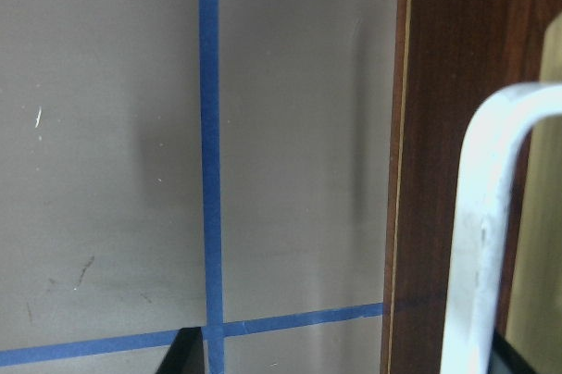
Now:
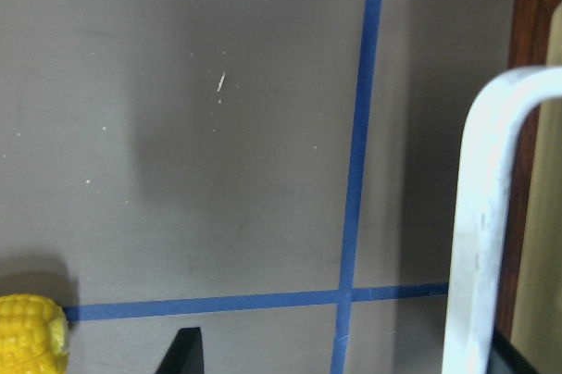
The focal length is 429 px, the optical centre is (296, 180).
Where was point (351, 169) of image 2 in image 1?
[205, 200]
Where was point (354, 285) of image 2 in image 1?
[224, 320]
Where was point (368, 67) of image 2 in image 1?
[212, 92]
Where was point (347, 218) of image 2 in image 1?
[208, 252]
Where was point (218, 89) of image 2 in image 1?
[37, 125]
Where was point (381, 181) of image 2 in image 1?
[243, 211]
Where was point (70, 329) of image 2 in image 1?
out of view
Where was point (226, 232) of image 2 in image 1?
[67, 275]
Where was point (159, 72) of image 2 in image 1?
out of view
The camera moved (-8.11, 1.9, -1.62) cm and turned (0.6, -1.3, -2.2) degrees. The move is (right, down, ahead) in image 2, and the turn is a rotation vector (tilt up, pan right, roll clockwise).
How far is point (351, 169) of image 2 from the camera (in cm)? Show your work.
Match in image 1: (205, 200)
Lens distortion: small
Without the rotation = (205, 200) rotated by (-0.6, 1.3, 2.2) degrees = (214, 201)
Disparity in x = 214 - 351 = -137 px
Pixels from centre = 214 - 296 = -82 px
Depth = (focal length * move right - pixels from centre * move ahead) / disparity = (429 * (-8.11) - (-82) * (-1.62)) / (-137) = (-3479.19 - 132.84) / (-137) = -3612.03 / (-137) = 26.4 cm
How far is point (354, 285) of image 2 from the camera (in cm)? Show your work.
Match in image 1: (224, 320)
Lens distortion: small
Without the rotation = (224, 320) rotated by (-0.6, 1.3, 2.2) degrees = (228, 322)
Disparity in x = 228 - 354 = -126 px
Pixels from centre = 228 - 296 = -68 px
Depth = (focal length * move right - pixels from centre * move ahead) / disparity = (429 * (-8.11) - (-68) * (-1.62)) / (-126) = (-3479.19 - 110.16) / (-126) = -3589.35 / (-126) = 28.5 cm
